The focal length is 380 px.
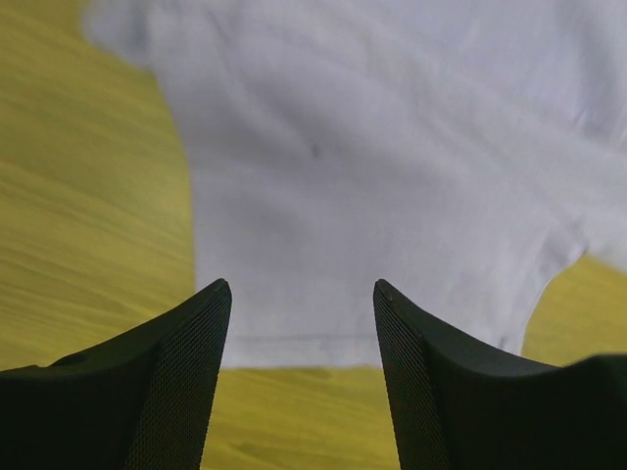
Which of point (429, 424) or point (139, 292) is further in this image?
point (139, 292)

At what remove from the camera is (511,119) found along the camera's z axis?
0.189m

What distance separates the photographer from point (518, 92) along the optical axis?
18.5cm

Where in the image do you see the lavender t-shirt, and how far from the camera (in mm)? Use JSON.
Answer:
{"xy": [392, 147], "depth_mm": 190}

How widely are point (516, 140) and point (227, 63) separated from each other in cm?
14.6

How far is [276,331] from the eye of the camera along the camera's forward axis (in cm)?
21.9

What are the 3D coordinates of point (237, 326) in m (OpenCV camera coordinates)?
(-0.044, 0.049, 0.217)

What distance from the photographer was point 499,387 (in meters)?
0.046

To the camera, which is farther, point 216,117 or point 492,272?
point 492,272

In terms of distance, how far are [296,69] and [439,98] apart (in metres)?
0.069

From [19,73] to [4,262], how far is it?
95 mm

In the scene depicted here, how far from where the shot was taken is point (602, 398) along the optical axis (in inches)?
1.34

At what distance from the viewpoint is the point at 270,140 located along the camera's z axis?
18.5 cm

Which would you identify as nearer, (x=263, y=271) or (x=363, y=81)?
(x=363, y=81)

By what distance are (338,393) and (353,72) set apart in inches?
7.19

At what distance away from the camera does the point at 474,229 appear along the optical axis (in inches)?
8.14

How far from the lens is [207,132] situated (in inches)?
7.17

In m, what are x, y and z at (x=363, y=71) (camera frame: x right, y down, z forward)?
(0.022, -0.078, 0.177)
